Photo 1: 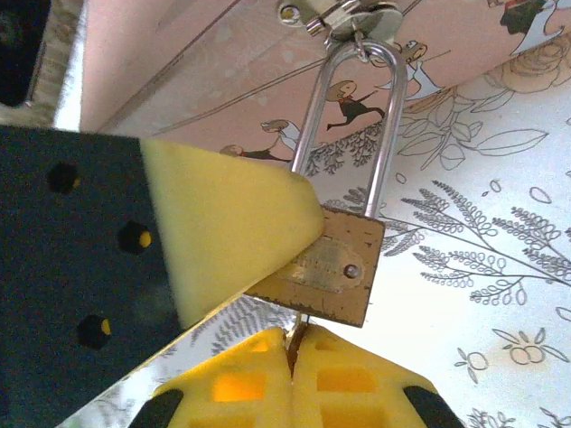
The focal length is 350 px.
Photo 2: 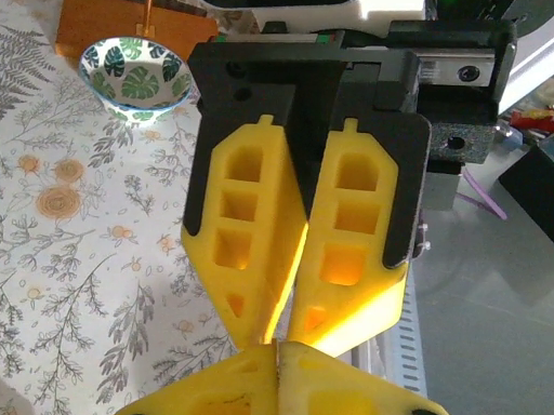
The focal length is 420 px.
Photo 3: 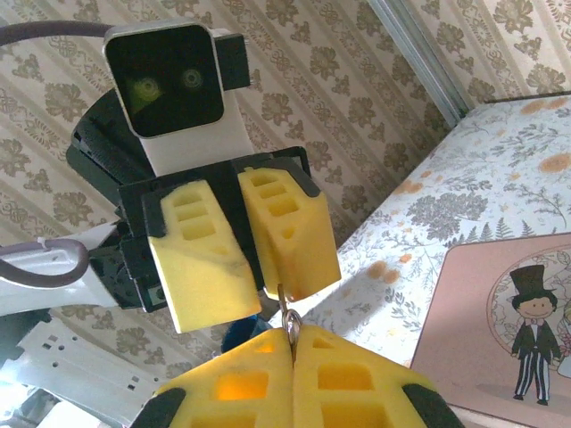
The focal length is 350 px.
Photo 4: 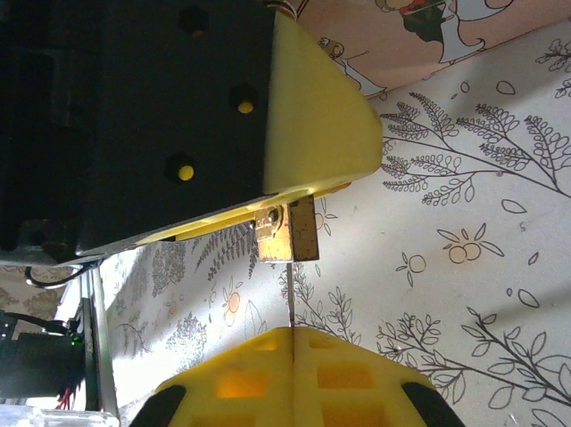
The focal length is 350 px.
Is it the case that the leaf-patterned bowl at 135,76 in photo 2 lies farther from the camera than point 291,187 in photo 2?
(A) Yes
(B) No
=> A
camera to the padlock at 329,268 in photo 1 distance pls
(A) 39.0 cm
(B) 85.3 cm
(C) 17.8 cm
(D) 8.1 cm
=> D
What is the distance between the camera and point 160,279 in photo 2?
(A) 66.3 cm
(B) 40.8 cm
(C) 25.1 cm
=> B
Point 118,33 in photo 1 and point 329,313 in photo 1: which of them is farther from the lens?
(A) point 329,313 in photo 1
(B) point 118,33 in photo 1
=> B
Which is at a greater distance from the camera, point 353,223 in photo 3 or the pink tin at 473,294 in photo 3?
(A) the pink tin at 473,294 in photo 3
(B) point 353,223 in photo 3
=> B
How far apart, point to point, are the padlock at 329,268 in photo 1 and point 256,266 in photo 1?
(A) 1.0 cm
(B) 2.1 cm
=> B
